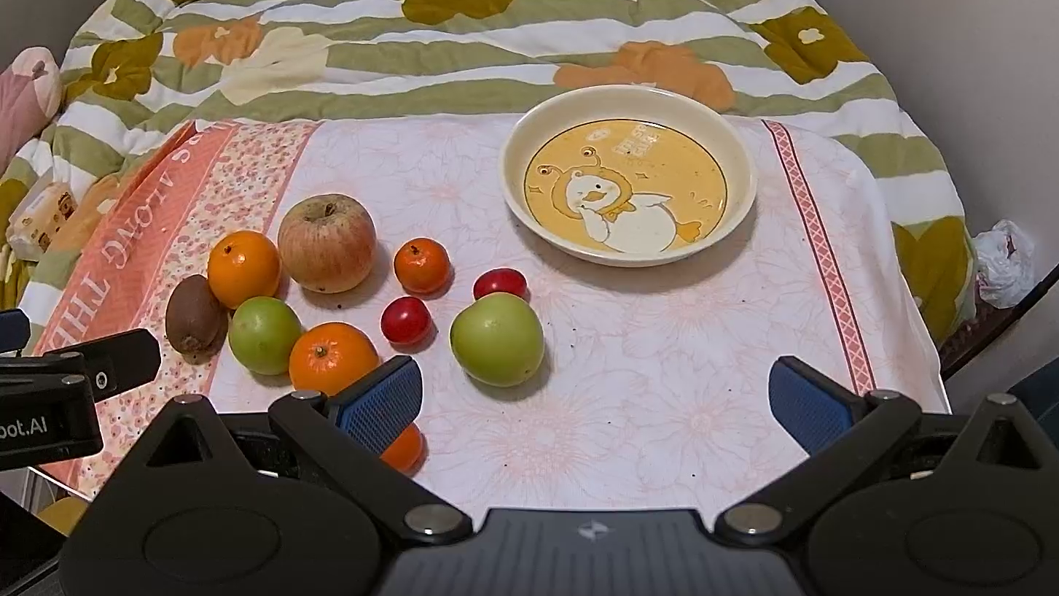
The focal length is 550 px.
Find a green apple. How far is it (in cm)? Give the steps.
Pixel: (495, 338)
Edges: (472, 303), (526, 379)
Size in the image = sqrt((526 - 472)^2 + (379 - 303)^2) = 93 px
Actual size ≈ 5.3 cm
Distance from the camera = focal length * actual size / size in the image = 550 * 5.3 / 93 = 31.3 cm
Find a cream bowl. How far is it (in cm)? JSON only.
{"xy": [592, 104], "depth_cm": 47.2}
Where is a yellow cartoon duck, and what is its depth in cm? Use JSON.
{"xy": [633, 222], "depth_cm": 40.4}
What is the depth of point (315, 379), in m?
0.281
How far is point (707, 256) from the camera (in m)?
0.390
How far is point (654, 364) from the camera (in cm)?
33.4
